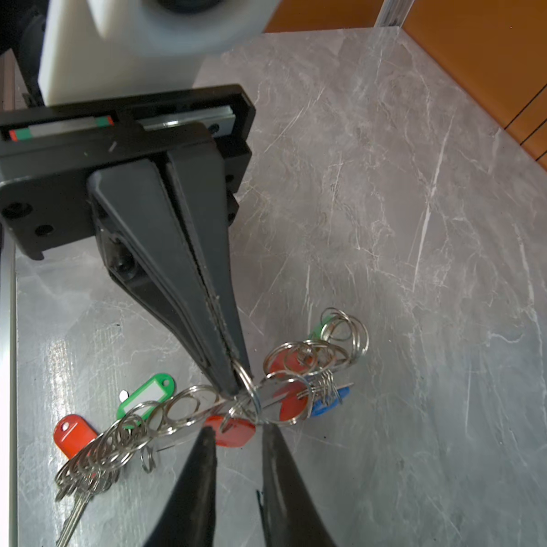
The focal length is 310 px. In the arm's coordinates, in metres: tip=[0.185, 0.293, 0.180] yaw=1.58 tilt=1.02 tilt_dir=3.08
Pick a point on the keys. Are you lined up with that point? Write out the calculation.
Keys: pixel (146, 391)
Going straight down, the gripper lands at: (225, 445)
Offset right in the image ≈ -0.054 m
Offset up in the image ≈ 0.040 m
Image right, in the arm's axes = (cos(yaw), sin(yaw)) = (cos(1.58), sin(1.58)) = (-0.009, 1.000)
Image up, in the arm's axes = (-sin(yaw), cos(yaw)) = (-1.000, -0.009)
Move = offset right × image right + offset up × image up = -0.054 × (-0.009, 1.000) + 0.040 × (-1.000, -0.009) = (-0.040, -0.054) m
Target = tip + move = (0.185, 0.293) + (-0.040, -0.054) = (0.145, 0.239) m
Distance to move = √((-0.040)² + (-0.054)²) = 0.067 m
Lined up (within 0.02 m)? 0.067 ≥ 0.02, so no
